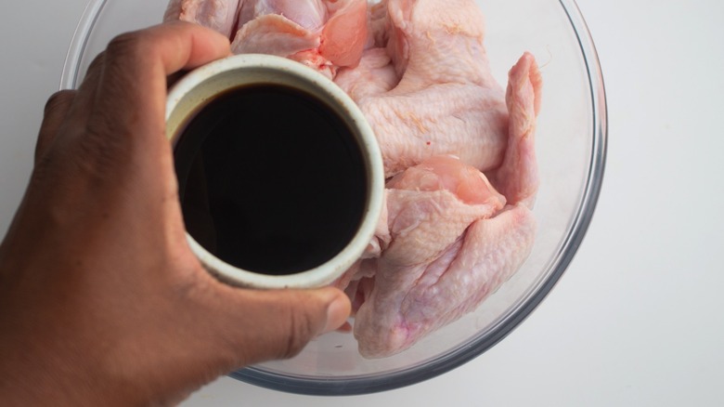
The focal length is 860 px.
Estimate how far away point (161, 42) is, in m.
0.290
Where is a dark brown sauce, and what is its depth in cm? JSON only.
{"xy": [271, 179], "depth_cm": 33.7}
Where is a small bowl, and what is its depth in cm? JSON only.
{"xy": [329, 100], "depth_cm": 32.1}
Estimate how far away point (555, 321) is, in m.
0.483
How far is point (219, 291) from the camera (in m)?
0.281
